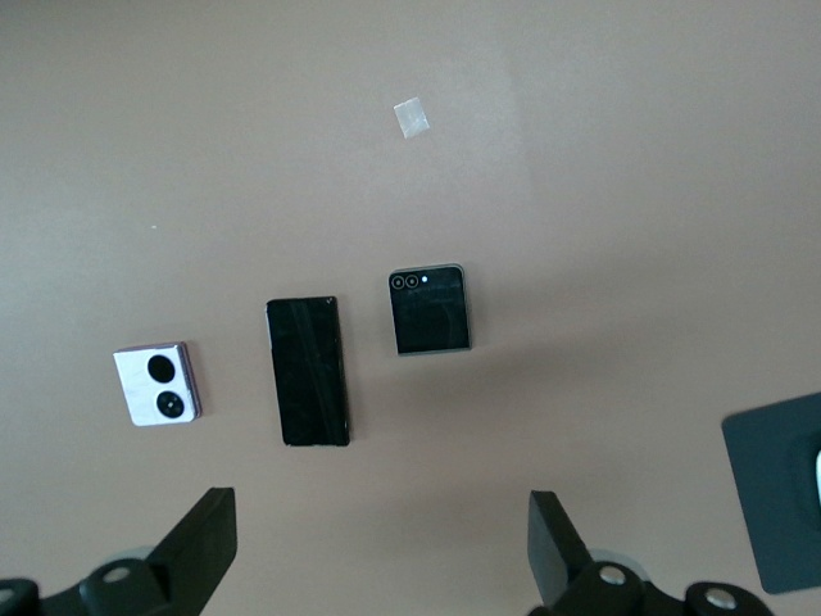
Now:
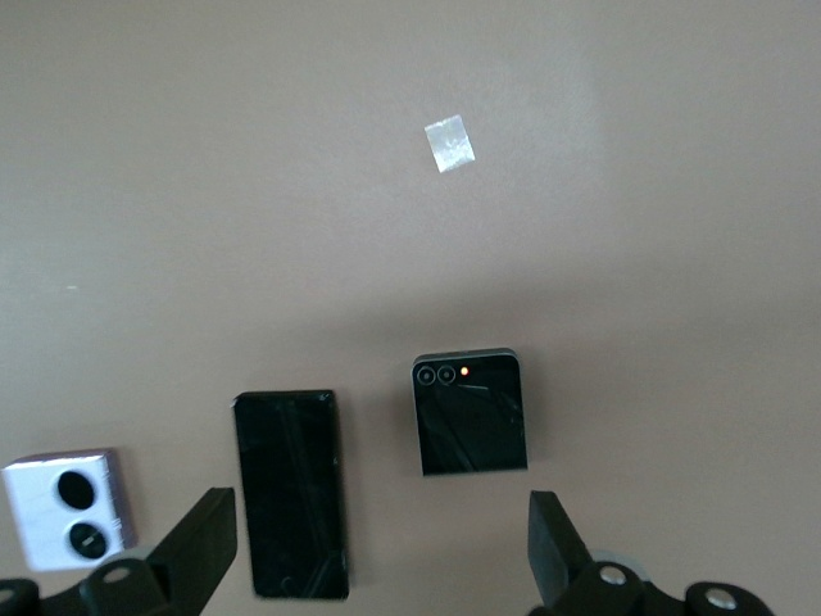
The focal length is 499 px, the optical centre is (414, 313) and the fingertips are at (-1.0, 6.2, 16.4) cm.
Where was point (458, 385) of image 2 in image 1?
[420, 289]
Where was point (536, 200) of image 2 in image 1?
[474, 156]
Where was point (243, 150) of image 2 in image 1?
[267, 126]
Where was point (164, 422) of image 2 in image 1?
[219, 321]
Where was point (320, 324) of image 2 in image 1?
[325, 248]
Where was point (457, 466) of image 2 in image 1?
[421, 347]
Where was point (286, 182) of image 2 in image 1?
[298, 148]
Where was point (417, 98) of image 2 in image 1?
[387, 84]
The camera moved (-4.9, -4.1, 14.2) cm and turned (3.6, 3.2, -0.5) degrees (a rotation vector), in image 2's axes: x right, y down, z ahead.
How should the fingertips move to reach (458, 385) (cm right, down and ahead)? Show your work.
In image 1: (420, 289)
Lens distortion: small
Corrected for the turn = (420, 289) rotated by (-3.6, -3.2, 0.5) degrees = (392, 320)
Shift in x = 392 − 458 = -66 px
Pixels from centre = 392 − 414 = -22 px
Depth = (focal length × move right − pixels from centre × move ahead) ÷ shift = (499 × (-4.9) − (-22) × 14.2) ÷ (-66) = (-2445.1 − (-312.4)) ÷ (-66) = -2132.7 ÷ (-66) = 32.3 cm
Right of the camera = (x − centre x) × depth ÷ focal length = (458 − 414) × 32.3 ÷ 499 = 2.8 cm
Down from the camera = (y − centre y) × depth ÷ focal length = (385 − 313) × 32.3 ÷ 499 = 4.7 cm
From the fingertips = (right, down, depth) − fingertips = (2.8, 4.7, 32.3) − (-1.0, 6.2, 16.4) = (3.8, -1.5, 15.9) cm
Between the fingers? no
